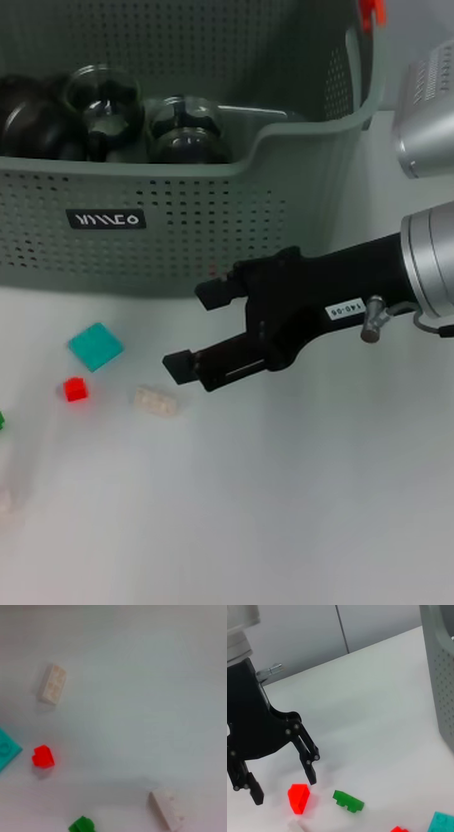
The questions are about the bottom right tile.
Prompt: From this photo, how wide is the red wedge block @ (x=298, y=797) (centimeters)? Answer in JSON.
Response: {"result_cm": 2.4}

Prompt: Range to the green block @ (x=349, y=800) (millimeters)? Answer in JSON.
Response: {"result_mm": 374}

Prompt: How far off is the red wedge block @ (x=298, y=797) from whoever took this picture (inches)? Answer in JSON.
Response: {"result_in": 15.3}

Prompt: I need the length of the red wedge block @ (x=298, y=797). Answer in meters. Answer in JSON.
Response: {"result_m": 0.035}

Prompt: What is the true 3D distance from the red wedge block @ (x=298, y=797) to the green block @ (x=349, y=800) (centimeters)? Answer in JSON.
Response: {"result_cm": 5.9}

